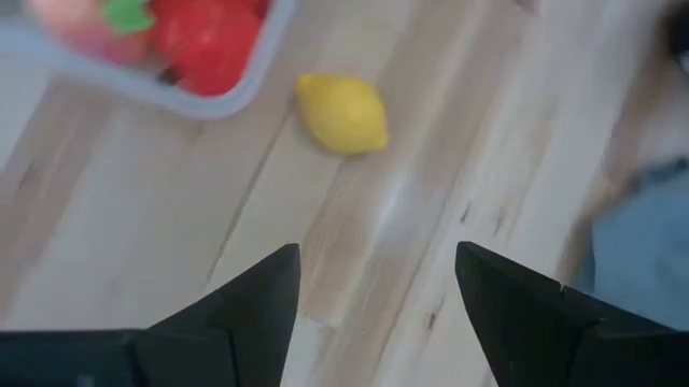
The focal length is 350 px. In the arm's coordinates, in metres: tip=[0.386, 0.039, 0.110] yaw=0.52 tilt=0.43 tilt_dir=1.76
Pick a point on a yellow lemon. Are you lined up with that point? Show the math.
Yellow lemon: at (340, 103)
Going straight down, the gripper lands at: (335, 232)
Gap right in the picture ≈ -0.002 m
Gap up in the picture ≈ 0.074 m
Picture right, in the arm's axes = (cos(yaw), sin(yaw)) = (cos(0.52), sin(0.52)) = (0.868, 0.497)
Picture up, in the arm's axes = (-sin(yaw), cos(yaw)) = (-0.497, 0.868)
Move = gap right · picture right + gap up · picture up = -0.002 · (0.868, 0.497) + 0.074 · (-0.497, 0.868) = (-0.039, 0.063) m
New position = tip + move = (0.386, 0.039) + (-0.039, 0.063) = (0.347, 0.102) m
Distance to move = √((-0.039)² + 0.063²) = 0.074 m
Lined up (within 0.02 m)? 0.074 ≥ 0.02, so no
